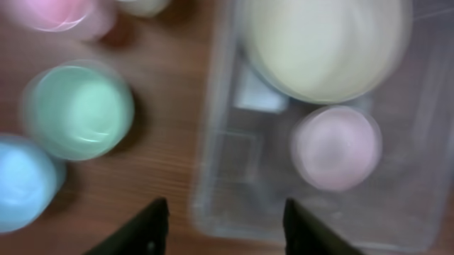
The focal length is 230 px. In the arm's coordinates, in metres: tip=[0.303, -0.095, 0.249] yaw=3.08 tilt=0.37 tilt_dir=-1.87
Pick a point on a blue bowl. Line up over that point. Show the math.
Blue bowl: pixel (21, 180)
Where the gripper would land: (211, 133)
Offset right in the picture ≈ -0.281 m
Offset up in the picture ≈ -0.071 m
Picture right, in the arm's axes = (cos(yaw), sin(yaw)) = (cos(3.08), sin(3.08)) = (-0.998, 0.062)
Picture up, in the arm's axes = (-sin(yaw), cos(yaw)) = (-0.062, -0.998)
Move = offset right × picture right + offset up × picture up = -0.281 × (-0.998, 0.062) + (-0.071) × (-0.062, -0.998) = (0.285, 0.053) m
New position = tip + move = (0.303, -0.095) + (0.285, 0.053) = (0.588, -0.042) m
Distance to move = √(0.285² + 0.053²) = 0.290 m
Already lined up (within 0.02 m)? 0.290 ≥ 0.02, so no
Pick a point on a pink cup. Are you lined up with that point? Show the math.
Pink cup: pixel (53, 10)
Where the gripper would land: (211, 133)
Offset right in the picture ≈ -0.186 m
Offset up in the picture ≈ 0.150 m
Picture right, in the arm's axes = (cos(yaw), sin(yaw)) = (cos(3.08), sin(3.08)) = (-0.998, 0.062)
Picture up, in the arm's axes = (-sin(yaw), cos(yaw)) = (-0.062, -0.998)
Move = offset right × picture right + offset up × picture up = -0.186 × (-0.998, 0.062) + 0.150 × (-0.062, -0.998) = (0.176, -0.161) m
New position = tip + move = (0.303, -0.095) + (0.176, -0.161) = (0.479, -0.256) m
Distance to move = √(0.176² + (-0.161)²) = 0.239 m
Lined up (within 0.02 m)? 0.239 ≥ 0.02, so no
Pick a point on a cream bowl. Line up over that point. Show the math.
Cream bowl: pixel (326, 46)
Where the gripper would land: (211, 133)
Offset right in the picture ≈ 0.163 m
Offset up in the picture ≈ 0.127 m
Picture right, in the arm's axes = (cos(yaw), sin(yaw)) = (cos(3.08), sin(3.08)) = (-0.998, 0.062)
Picture up, in the arm's axes = (-sin(yaw), cos(yaw)) = (-0.062, -0.998)
Move = offset right × picture right + offset up × picture up = 0.163 × (-0.998, 0.062) + 0.127 × (-0.062, -0.998) = (-0.171, -0.117) m
New position = tip + move = (0.303, -0.095) + (-0.171, -0.117) = (0.132, -0.212) m
Distance to move = √((-0.171)² + (-0.117)²) = 0.207 m
Already lined up (within 0.02 m)? 0.207 ≥ 0.02, so no
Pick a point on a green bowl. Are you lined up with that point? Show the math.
Green bowl: pixel (78, 110)
Where the gripper would land: (211, 133)
Offset right in the picture ≈ -0.193 m
Offset up in the picture ≈ 0.033 m
Picture right, in the arm's axes = (cos(yaw), sin(yaw)) = (cos(3.08), sin(3.08)) = (-0.998, 0.062)
Picture up, in the arm's axes = (-sin(yaw), cos(yaw)) = (-0.062, -0.998)
Move = offset right × picture right + offset up × picture up = -0.193 × (-0.998, 0.062) + 0.033 × (-0.062, -0.998) = (0.191, -0.045) m
New position = tip + move = (0.303, -0.095) + (0.191, -0.045) = (0.494, -0.140) m
Distance to move = √(0.191² + (-0.045)²) = 0.196 m
Lined up (within 0.02 m)? 0.196 ≥ 0.02, so no
